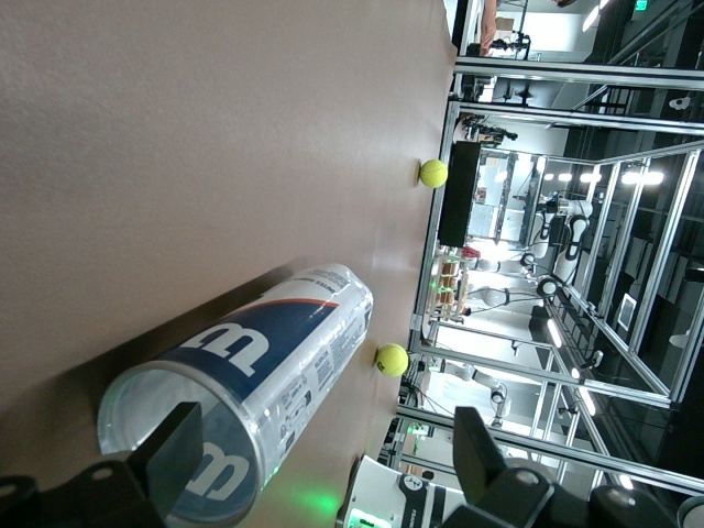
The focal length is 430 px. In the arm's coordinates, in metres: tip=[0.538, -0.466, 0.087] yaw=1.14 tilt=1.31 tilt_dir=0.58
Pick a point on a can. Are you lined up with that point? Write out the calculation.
Can: at (260, 371)
Going straight down, the gripper lands at: (263, 412)
Offset right in the image ≈ 0.015 m
Offset up in the image ≈ 0.005 m
Image right, in the arm's axes = (cos(yaw), sin(yaw)) = (cos(1.14), sin(1.14)) = (0.418, 0.909)
Image up, in the arm's axes = (-sin(yaw), cos(yaw)) = (-0.909, 0.418)
Move = offset right × image right + offset up × image up = 0.015 × (0.418, 0.909) + 0.005 × (-0.909, 0.418) = (0.002, 0.016) m
Goal = tip + move = (0.538, -0.466) + (0.002, 0.016) = (0.540, -0.450) m
Length of the move = √(0.002² + 0.016²) = 0.016 m
Lined up (within 0.02 m)? 0.016 < 0.02, so yes
